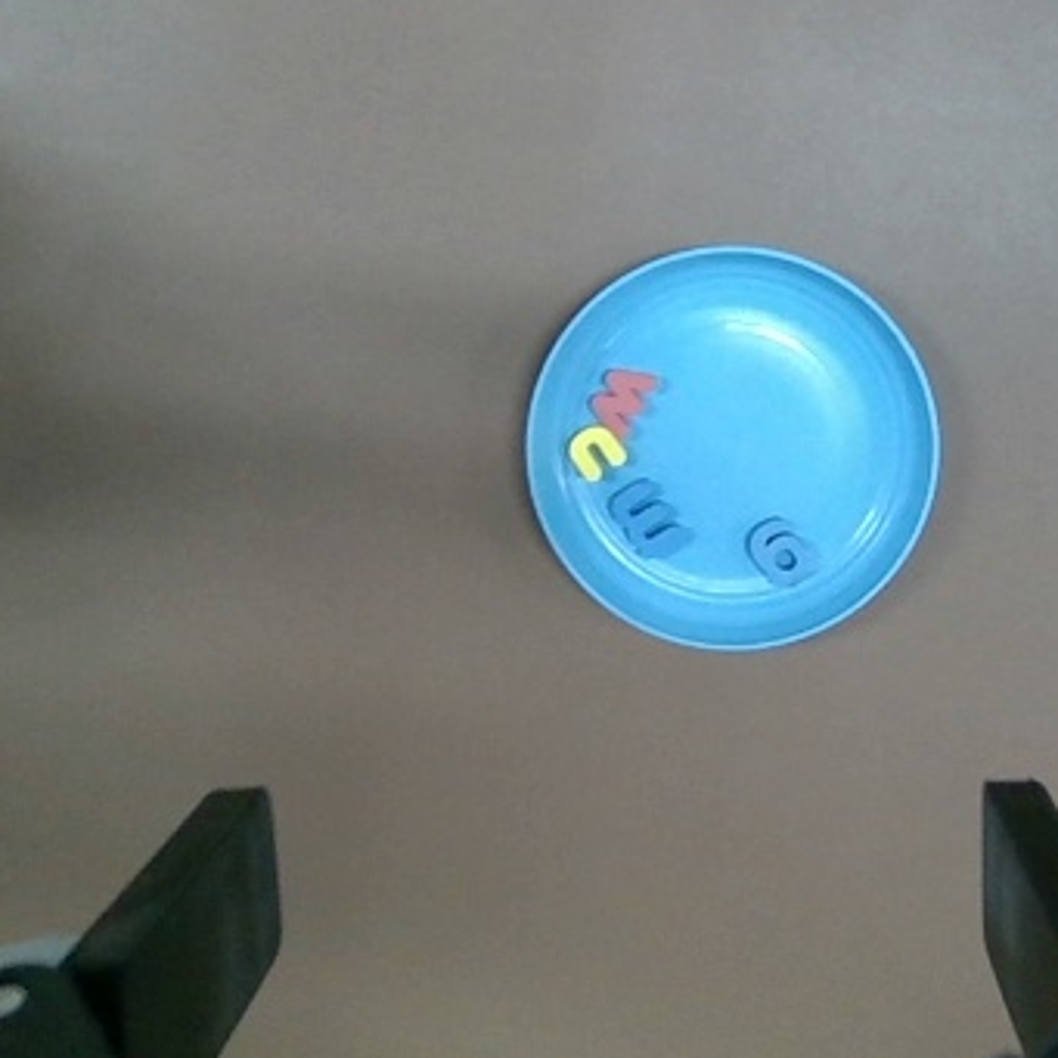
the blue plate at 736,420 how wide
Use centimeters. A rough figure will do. about 20 cm
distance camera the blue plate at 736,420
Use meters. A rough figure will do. about 0.59 m
